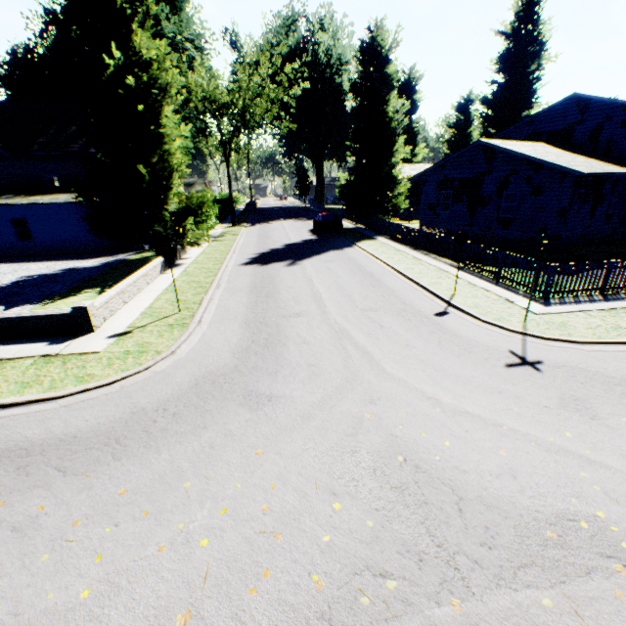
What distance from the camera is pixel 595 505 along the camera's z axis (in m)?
4.20

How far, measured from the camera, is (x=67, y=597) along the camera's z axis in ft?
11.1

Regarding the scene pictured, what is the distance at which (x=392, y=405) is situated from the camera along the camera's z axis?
6.18 m

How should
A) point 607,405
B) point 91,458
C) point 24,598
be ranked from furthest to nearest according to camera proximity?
1. point 607,405
2. point 91,458
3. point 24,598

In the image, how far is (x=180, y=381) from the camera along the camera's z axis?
7098 mm

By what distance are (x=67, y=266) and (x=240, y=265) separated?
10336 mm

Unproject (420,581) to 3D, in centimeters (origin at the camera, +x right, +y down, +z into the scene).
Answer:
(118, 296, 345)

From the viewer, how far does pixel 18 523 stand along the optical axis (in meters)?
4.13

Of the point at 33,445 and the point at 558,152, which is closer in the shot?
the point at 33,445

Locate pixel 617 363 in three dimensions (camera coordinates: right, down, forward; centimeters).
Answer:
(721, 119, 741)

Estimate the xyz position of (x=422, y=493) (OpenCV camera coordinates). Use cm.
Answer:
(154, 255, 442)

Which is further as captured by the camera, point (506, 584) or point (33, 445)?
point (33, 445)

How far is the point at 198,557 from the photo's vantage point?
3715 mm

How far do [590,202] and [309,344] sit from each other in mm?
22587

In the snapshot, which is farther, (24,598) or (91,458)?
(91,458)

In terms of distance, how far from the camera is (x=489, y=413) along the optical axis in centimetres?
591

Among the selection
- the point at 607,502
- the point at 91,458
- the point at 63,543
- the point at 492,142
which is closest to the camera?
the point at 63,543

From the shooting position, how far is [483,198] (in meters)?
21.7

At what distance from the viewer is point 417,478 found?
464 centimetres

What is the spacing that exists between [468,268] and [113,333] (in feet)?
50.2

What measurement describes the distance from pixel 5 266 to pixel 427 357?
2438 cm

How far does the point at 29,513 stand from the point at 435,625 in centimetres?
522

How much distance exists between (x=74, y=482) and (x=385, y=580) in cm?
457
